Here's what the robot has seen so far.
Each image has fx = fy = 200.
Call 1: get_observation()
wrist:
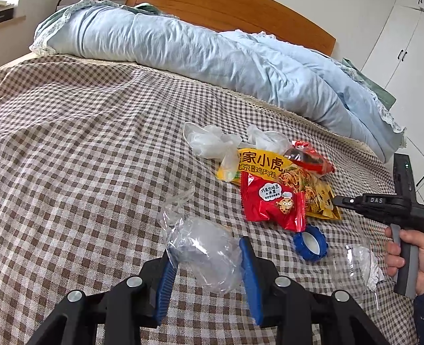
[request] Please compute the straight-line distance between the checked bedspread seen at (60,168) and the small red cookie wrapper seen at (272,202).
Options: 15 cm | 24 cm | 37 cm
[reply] 24 cm
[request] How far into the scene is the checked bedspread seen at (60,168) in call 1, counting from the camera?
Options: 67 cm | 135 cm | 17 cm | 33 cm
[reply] 17 cm
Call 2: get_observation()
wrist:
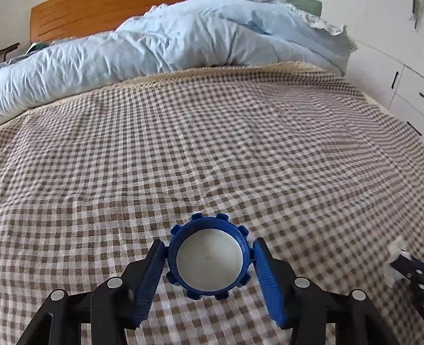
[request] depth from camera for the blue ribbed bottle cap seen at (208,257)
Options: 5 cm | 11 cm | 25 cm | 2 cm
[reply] 11 cm
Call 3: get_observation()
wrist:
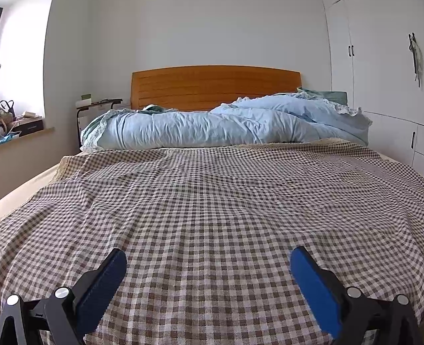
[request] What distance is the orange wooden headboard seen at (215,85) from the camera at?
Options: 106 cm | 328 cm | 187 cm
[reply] 187 cm
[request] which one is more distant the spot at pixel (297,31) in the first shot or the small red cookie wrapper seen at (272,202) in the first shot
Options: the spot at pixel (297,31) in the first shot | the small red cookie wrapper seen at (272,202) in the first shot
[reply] the spot at pixel (297,31) in the first shot
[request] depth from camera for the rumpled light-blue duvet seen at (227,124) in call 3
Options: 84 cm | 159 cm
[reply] 84 cm
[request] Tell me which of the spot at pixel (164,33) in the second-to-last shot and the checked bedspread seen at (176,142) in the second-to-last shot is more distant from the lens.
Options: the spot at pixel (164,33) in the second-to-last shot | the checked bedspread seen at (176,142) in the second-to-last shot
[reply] the spot at pixel (164,33) in the second-to-last shot
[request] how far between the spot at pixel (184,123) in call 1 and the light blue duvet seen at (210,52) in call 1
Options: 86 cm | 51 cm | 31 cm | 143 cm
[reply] 31 cm
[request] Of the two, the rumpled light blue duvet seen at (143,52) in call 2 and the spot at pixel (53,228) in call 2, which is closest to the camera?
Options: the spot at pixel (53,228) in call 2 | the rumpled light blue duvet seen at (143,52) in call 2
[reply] the spot at pixel (53,228) in call 2
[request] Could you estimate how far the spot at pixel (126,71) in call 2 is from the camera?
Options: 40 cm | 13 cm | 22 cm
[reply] 40 cm
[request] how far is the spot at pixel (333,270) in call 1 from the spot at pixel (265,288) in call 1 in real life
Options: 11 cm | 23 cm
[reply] 23 cm
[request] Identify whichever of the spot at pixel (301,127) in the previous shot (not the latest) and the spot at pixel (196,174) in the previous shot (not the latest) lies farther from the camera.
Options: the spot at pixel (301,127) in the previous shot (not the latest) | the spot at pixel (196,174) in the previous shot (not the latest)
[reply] the spot at pixel (301,127) in the previous shot (not the latest)
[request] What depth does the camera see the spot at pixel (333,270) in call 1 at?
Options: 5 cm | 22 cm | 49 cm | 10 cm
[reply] 22 cm
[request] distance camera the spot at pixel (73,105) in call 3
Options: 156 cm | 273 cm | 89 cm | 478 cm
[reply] 156 cm
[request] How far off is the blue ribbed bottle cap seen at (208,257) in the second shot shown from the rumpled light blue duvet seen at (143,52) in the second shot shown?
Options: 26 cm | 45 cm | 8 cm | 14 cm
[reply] 45 cm
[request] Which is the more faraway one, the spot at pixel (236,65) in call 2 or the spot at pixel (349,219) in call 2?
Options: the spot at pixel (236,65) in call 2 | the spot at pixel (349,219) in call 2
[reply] the spot at pixel (236,65) in call 2
